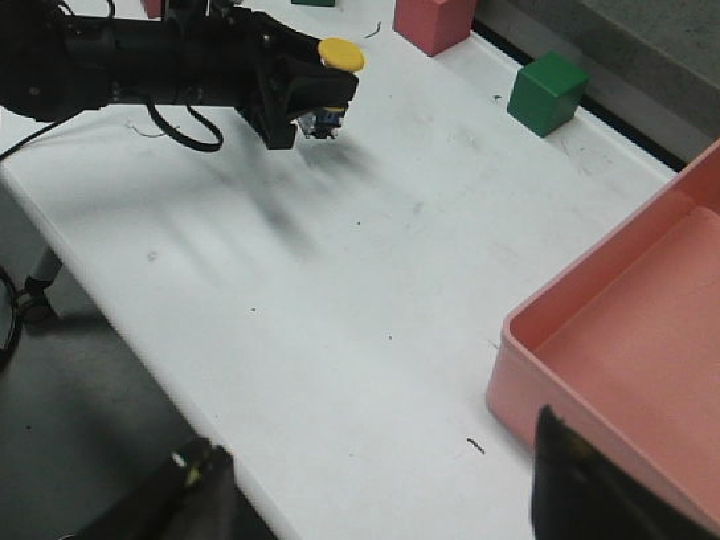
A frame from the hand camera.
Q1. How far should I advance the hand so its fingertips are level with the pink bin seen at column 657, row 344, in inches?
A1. About 14.0 inches

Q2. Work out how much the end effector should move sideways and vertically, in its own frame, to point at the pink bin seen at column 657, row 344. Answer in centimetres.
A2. 21.4 centimetres to the right; 13.3 centimetres down

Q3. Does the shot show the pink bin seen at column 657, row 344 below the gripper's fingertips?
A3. No

